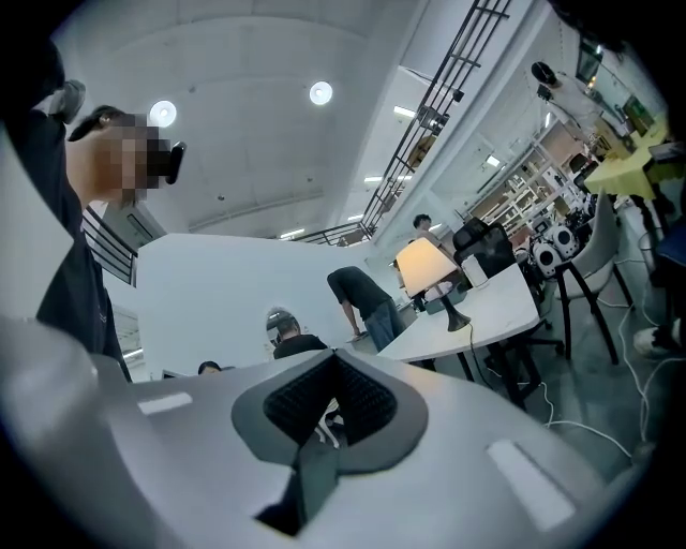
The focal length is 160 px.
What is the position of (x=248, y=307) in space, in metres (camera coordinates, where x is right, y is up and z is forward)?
(-1.249, -0.491, 2.011)

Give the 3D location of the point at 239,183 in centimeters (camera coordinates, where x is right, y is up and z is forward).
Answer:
(-290.7, 252.3, 393.3)

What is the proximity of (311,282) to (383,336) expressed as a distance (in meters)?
1.568

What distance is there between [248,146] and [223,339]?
14.129ft

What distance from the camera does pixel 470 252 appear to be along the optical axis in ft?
4.036

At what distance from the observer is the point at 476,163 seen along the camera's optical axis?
2599 millimetres

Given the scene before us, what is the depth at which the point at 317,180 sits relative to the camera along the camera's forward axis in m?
5.114

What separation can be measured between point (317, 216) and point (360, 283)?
5301mm

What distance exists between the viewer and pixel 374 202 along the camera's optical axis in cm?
478.6

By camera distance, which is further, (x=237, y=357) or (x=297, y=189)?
(x=297, y=189)

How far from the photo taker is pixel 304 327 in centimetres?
219.1

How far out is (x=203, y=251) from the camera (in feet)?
6.866

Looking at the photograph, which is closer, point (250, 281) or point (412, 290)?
point (412, 290)

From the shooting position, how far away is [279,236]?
596.3 centimetres

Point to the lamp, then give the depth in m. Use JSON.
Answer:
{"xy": [424, 266], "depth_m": 0.525}

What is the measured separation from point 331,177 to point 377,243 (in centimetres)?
271.9

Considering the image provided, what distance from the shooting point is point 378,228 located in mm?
4542

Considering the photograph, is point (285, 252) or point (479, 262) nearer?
point (479, 262)
